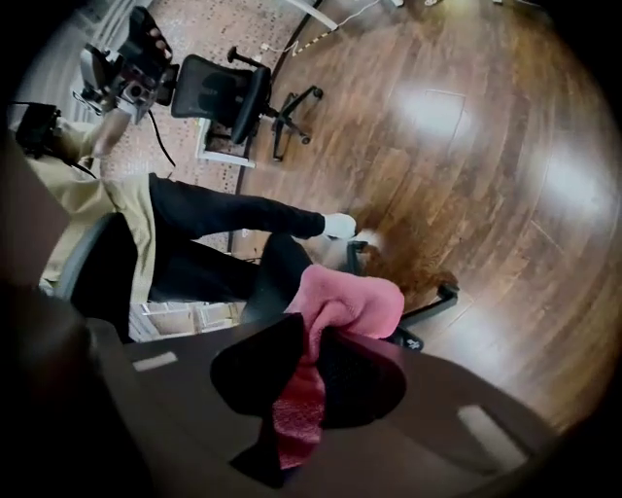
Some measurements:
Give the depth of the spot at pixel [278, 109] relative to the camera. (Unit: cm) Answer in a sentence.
In this image, the depth of the spot at pixel [278, 109] is roughly 121.3cm.
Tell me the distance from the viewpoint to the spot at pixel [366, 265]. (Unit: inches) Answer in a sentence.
Measured from the camera, the spot at pixel [366, 265] is 24.3in away.
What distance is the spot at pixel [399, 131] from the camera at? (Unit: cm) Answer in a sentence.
The spot at pixel [399, 131] appears at a camera distance of 45.3cm.
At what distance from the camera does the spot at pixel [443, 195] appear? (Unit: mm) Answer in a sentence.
The range from the camera to the spot at pixel [443, 195] is 375mm.
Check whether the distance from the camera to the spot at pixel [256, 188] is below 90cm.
no
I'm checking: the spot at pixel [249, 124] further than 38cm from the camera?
yes
